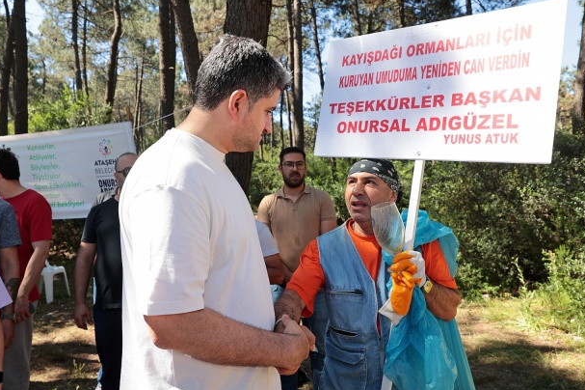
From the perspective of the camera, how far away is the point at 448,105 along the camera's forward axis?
81.1 inches

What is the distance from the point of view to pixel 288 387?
3.54 meters

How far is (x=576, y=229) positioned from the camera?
19.8ft

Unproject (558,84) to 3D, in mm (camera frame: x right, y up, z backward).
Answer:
(887, 368, -1730)

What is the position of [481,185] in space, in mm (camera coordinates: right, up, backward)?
(2546, 123, -6998)

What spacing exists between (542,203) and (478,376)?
2.81m

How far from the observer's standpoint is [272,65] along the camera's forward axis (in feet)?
4.67

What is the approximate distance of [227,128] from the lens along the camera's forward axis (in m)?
1.39

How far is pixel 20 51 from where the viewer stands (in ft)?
30.2

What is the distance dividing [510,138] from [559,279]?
15.1ft

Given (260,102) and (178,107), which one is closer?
(260,102)

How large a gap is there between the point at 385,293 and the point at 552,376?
3.01 metres

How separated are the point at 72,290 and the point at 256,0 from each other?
5972 millimetres

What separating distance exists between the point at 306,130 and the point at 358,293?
43.1 m

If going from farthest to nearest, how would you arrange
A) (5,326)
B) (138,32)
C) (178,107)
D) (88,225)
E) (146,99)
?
1. (146,99)
2. (178,107)
3. (138,32)
4. (88,225)
5. (5,326)

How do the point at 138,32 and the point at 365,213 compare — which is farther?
the point at 138,32

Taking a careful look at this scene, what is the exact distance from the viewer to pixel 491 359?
483 cm

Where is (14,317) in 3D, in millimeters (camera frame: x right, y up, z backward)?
(-1646, -723, -3107)

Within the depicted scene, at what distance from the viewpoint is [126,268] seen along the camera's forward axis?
145 centimetres

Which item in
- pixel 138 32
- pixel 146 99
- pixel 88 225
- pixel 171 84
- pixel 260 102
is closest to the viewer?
pixel 260 102

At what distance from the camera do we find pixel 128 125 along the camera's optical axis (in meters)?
6.99

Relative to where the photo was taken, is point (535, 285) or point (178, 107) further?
point (178, 107)

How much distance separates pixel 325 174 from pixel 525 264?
1070 cm
